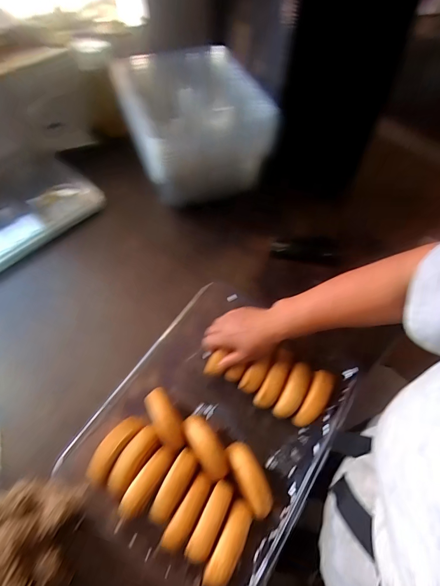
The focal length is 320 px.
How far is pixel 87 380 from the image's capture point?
651 millimetres

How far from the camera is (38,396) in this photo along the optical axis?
63.3 centimetres

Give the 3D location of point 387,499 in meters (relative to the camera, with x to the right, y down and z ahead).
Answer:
(0.136, 0.167, 0.262)

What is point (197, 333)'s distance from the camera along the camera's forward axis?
25.87 inches

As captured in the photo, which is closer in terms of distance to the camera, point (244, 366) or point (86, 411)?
point (244, 366)

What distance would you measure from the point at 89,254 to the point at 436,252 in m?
0.810

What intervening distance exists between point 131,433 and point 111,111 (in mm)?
922

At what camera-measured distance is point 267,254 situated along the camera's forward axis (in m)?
0.765

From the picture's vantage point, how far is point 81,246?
897mm

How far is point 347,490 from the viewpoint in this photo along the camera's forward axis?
404 mm

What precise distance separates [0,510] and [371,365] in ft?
2.130

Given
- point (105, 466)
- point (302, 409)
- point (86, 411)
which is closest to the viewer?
point (105, 466)

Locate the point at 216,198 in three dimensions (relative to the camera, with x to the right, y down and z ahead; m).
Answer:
(-0.009, -0.256, 0.879)

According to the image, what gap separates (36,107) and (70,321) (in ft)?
2.072

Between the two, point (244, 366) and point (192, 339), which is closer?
point (244, 366)

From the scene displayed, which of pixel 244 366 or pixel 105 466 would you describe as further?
pixel 244 366

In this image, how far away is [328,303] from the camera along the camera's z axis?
1.442 feet

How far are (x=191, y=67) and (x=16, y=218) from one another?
0.645 metres

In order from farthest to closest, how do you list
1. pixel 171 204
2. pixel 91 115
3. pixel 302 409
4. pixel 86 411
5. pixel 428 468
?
pixel 91 115
pixel 171 204
pixel 86 411
pixel 302 409
pixel 428 468

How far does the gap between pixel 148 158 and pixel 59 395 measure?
52.5cm

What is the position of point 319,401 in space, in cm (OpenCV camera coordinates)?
(15.4, 16.7, 50.2)

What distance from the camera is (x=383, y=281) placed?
1.293ft

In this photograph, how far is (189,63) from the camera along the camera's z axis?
92.8 centimetres
